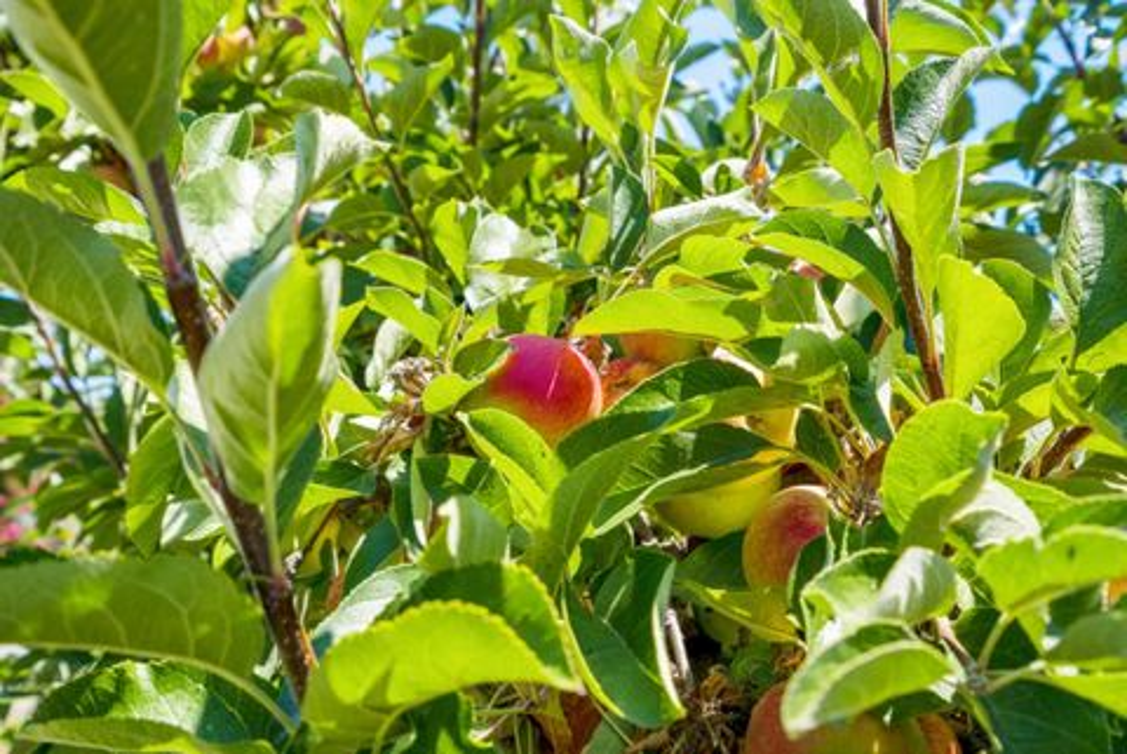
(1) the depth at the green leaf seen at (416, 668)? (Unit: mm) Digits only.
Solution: 681
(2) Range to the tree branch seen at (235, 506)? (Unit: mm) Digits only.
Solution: 708
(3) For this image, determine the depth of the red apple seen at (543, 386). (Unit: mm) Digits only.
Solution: 993
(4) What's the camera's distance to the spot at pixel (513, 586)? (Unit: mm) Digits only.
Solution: 686
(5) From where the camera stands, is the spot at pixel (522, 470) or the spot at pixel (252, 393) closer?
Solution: spot at pixel (252, 393)
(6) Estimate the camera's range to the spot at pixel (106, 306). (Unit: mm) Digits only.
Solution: 700
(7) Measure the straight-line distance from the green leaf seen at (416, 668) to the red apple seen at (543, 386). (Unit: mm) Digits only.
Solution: 328
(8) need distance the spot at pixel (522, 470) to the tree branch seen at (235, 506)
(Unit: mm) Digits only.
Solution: 176
